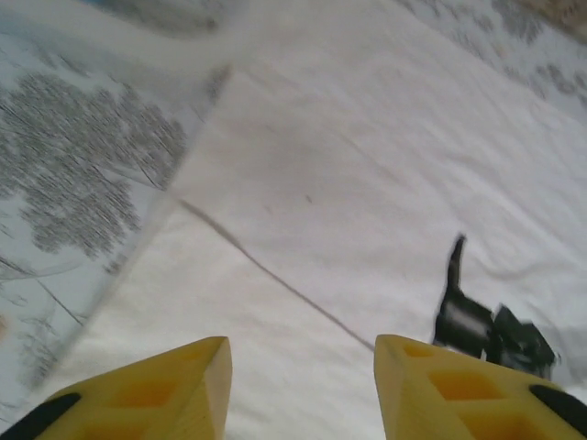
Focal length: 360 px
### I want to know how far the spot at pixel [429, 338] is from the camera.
The distance from the camera to the spot at pixel [429, 338] is 0.244 metres.

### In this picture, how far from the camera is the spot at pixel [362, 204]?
Relative to the camera, the spot at pixel [362, 204] sits at a depth of 0.250 metres.

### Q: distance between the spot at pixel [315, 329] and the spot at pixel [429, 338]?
The vector from the spot at pixel [315, 329] to the spot at pixel [429, 338] has a length of 0.082 metres.

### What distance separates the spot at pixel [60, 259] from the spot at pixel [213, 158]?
Taking depth into account, the spot at pixel [60, 259] and the spot at pixel [213, 158] are 0.104 metres apart.

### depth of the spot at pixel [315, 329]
From the viewpoint of this photo, the spot at pixel [315, 329] is 0.225 metres away.

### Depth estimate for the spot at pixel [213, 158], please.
The spot at pixel [213, 158] sits 0.229 metres from the camera.

